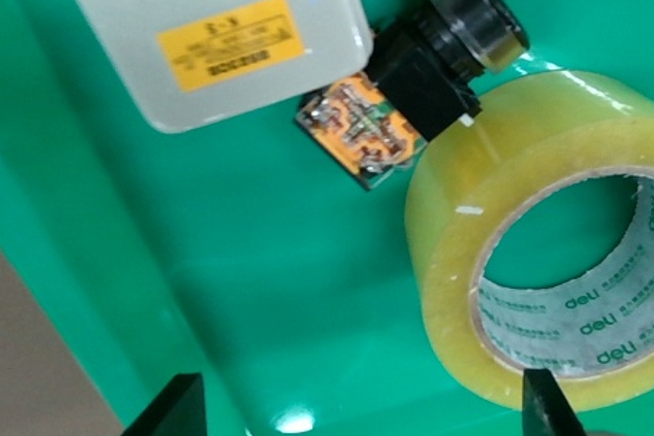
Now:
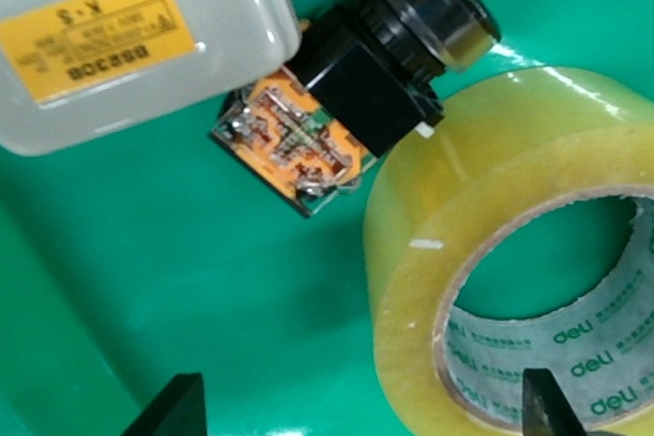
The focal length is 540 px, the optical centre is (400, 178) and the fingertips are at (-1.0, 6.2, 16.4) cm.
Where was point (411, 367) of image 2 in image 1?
[451, 314]
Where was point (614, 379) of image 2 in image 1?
[617, 336]
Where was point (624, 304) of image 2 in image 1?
[626, 275]
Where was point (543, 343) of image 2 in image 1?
[556, 308]
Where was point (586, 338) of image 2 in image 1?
[593, 303]
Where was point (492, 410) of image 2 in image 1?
[514, 356]
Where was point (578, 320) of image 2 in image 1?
[586, 289]
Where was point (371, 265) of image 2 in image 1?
[415, 231]
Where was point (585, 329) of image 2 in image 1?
[592, 297]
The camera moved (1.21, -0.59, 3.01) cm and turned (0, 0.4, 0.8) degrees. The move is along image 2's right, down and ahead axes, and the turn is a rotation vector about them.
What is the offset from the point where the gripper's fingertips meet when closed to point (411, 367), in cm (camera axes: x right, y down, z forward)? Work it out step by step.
Same point in image 1: (451, 314)
Lens distortion: small
With the camera's turn undone = (451, 314) rotated by (0, -0.4, -0.8) degrees = (449, 313)
Shift in y = 313 - 367 = -54 px
Pixels from centre = 313 - 178 = 135 px
Depth = (focal length * move down - pixels from centre * move ahead) / shift = (540 * (-0.59) - 135 * 3.01) / (-54) = (-318.6 - 406.35) / (-54) = -724.95 / (-54) = 13.4 cm
Right of the camera = (x - centre x) * depth / focal length = (411 - 400) * 13.4 / 540 = 0.3 cm
Down from the camera = (y - centre y) * depth / focal length = (367 - 178) * 13.4 / 540 = 4.7 cm
Offset = (right, down, depth) - fingertips = (0.3, 4.7, 13.4) - (-1.0, 6.2, 16.4) = (1.3, -1.5, -3.0) cm
If I closed now, would that point be between the fingertips? maybe
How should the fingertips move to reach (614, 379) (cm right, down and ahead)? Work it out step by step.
Same point in image 1: (617, 336)
Lens distortion: small
With the camera's turn undone = (617, 336) rotated by (0, -0.4, -0.8) degrees = (615, 333)
Shift in y = 333 - 379 = -46 px
Pixels from centre = 333 - 178 = 155 px
Depth = (focal length * move down - pixels from centre * move ahead) / shift = (540 * (-0.59) - 155 * 3.01) / (-46) = (-318.6 - 466.55) / (-46) = -785.15 / (-46) = 17.1 cm
Right of the camera = (x - centre x) * depth / focal length = (614 - 400) * 17.1 / 540 = 6.8 cm
Down from the camera = (y - centre y) * depth / focal length = (379 - 178) * 17.1 / 540 = 6.4 cm
Offset = (right, down, depth) - fingertips = (6.8, 6.4, 17.1) - (-1.0, 6.2, 16.4) = (7.8, 0.2, 0.7) cm
If I closed now, would that point be between the fingertips? no
